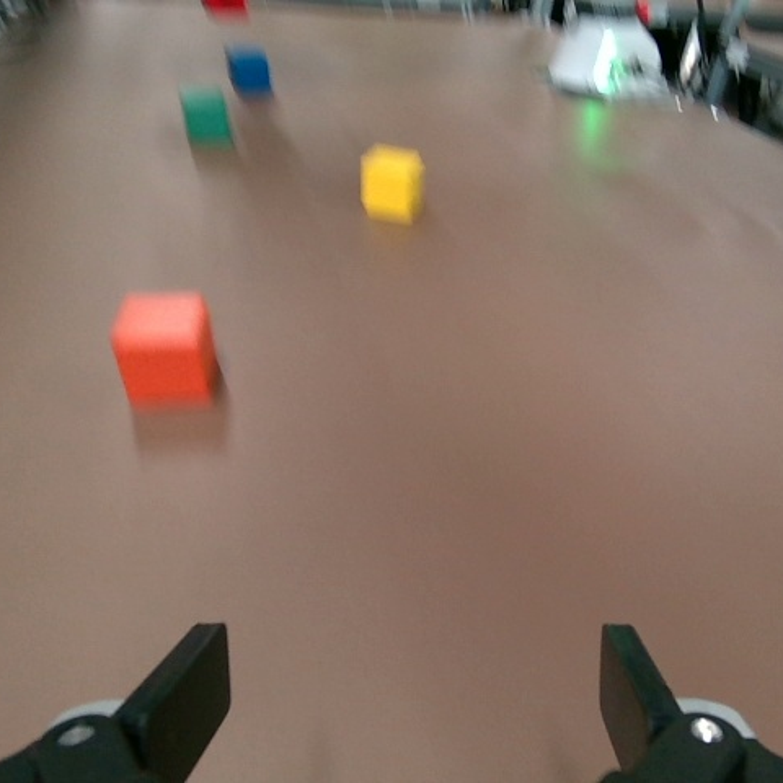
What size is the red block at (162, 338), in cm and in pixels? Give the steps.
True span ~ 7.3 cm
Edges: (161, 294), (166, 405)
Span in the image = sqrt((166 - 161)**2 + (405 - 294)**2) = 111 px
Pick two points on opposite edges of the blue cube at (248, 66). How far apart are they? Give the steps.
True span ~ 7.4 cm
Edges: (245, 46), (253, 96)
Span in the image = sqrt((253 - 245)**2 + (96 - 46)**2) = 51 px
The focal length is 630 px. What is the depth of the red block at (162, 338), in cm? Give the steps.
Distance from the camera = focal length * true span / span in the image = 630 * 7.3 / 111 = 41.4 cm
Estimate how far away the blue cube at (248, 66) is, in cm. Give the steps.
Distance from the camera = focal length * true span / span in the image = 630 * 7.4 / 51 = 91.4 cm
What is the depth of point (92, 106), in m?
0.86
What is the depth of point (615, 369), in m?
0.48
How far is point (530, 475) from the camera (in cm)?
38.9
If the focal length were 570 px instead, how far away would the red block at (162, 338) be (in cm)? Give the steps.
Distance from the camera = focal length * true span / span in the image = 570 * 7.3 / 111 = 37.5 cm
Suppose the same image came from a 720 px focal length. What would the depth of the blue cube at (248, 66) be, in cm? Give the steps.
Distance from the camera = focal length * true span / span in the image = 720 * 7.4 / 51 = 104.5 cm
